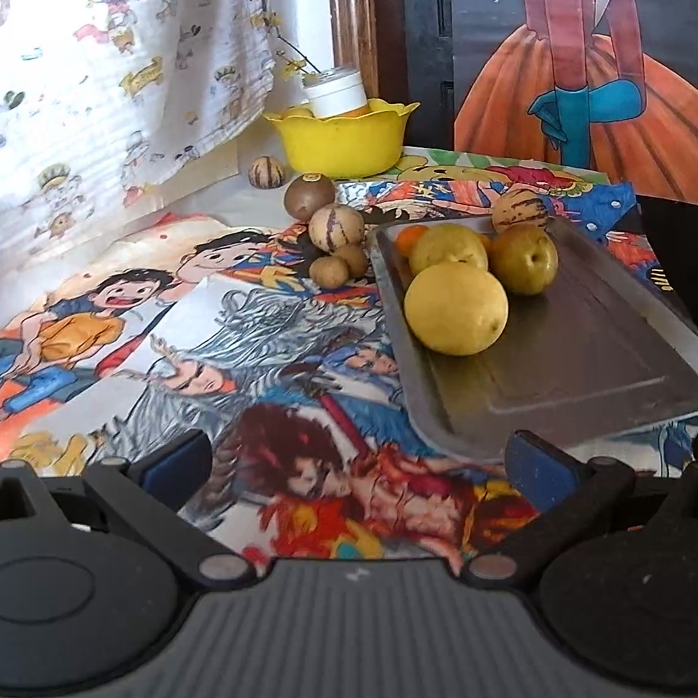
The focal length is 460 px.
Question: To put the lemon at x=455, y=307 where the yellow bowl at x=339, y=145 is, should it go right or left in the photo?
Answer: left

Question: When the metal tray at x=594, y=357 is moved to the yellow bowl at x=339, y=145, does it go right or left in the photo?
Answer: left

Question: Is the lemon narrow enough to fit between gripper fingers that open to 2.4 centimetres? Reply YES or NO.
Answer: NO.

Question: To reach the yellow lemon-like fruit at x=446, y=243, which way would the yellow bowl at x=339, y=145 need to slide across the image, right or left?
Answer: right

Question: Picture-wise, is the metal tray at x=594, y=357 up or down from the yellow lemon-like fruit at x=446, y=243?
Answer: down

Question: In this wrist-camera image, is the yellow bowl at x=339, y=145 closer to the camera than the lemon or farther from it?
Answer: farther

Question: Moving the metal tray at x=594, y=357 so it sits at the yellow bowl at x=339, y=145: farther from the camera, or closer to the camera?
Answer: farther

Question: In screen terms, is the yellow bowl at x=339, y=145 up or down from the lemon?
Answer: up

